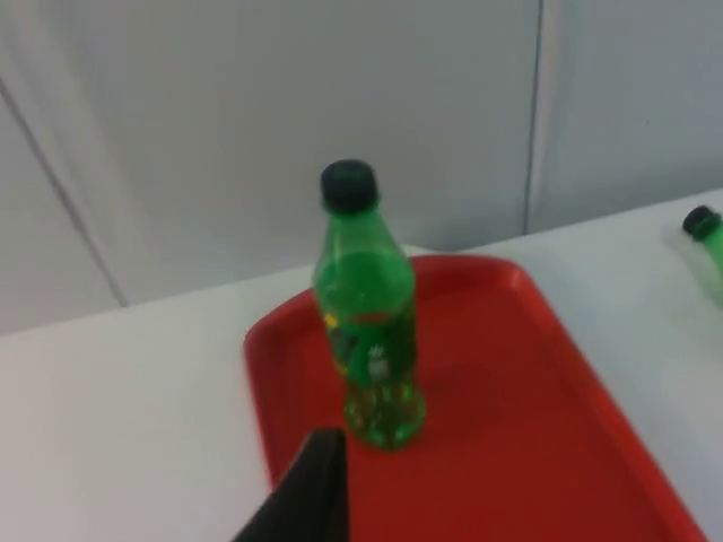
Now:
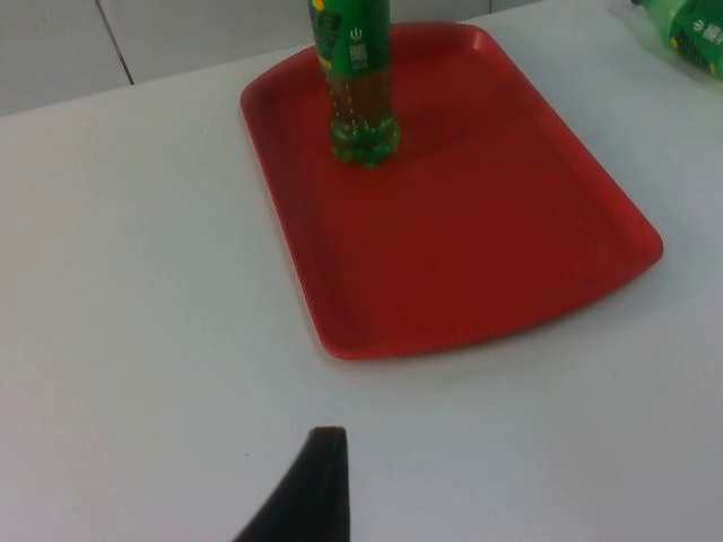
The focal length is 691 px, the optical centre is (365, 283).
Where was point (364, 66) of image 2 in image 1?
[384, 377]
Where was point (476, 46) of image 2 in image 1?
[512, 285]
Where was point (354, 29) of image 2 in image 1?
[373, 346]
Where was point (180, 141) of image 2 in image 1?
[173, 393]
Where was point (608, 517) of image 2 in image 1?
out of view
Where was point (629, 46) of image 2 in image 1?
[689, 292]
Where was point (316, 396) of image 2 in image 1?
out of view
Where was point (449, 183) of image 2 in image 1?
[481, 485]
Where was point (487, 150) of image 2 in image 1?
[526, 438]
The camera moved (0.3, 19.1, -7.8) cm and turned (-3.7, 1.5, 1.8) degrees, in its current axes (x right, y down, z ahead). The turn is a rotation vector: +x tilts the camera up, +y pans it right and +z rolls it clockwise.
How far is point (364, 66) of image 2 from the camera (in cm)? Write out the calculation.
In image 1: (384, 377)
Lens distortion: small
Corrected for the turn = (384, 377) rotated by (3.7, -1.5, -1.8) degrees = (368, 332)
Shift in y = 332 - 66 = 266 px
Pixels from centre = 332 - 283 = 49 px
Depth = (focal length * move down - pixels from centre * move ahead) / shift = (691 * 19.1 - 49 * (-7.8)) / 266 = (13198.1 - (-382.2)) / 266 = 13580.3 / 266 = 51.1 cm
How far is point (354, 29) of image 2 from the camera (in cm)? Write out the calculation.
In image 1: (373, 346)
Lens distortion: small
Corrected for the turn = (373, 346) rotated by (3.7, -1.5, -1.8) degrees = (356, 301)
Shift in y = 301 - 29 = 272 px
Pixels from centre = 301 - 283 = 18 px
Depth = (focal length * move down - pixels from centre * move ahead) / shift = (691 * 19.1 - 18 * (-7.8)) / 272 = (13198.1 - (-140.4)) / 272 = 13338.5 / 272 = 49.0 cm
